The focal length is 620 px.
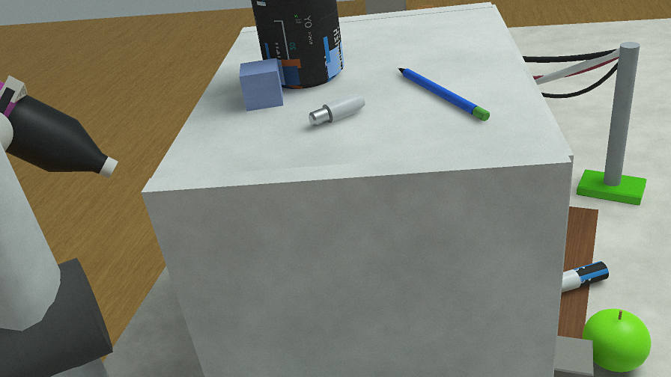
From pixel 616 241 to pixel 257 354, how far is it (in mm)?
500

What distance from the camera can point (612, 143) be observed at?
0.804m

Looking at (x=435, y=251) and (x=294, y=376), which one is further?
(x=294, y=376)

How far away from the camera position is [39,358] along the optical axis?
44.2cm

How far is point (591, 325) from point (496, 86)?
27.0 centimetres

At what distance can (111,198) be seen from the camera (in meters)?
2.745

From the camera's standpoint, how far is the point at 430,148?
40.4 centimetres

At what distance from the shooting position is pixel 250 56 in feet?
1.978

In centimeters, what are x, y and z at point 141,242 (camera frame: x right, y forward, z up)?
(-76.0, 242.0, -21.3)

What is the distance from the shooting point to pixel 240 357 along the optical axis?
47.9 cm

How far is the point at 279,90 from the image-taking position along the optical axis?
0.485 m

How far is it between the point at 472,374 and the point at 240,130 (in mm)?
256

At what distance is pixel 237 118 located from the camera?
18.98 inches

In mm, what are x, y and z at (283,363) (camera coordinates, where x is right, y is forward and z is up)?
(-40, 479, -136)

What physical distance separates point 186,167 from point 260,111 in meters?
0.090

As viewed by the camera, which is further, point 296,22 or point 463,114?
point 296,22

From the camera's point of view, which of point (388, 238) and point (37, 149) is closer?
point (388, 238)
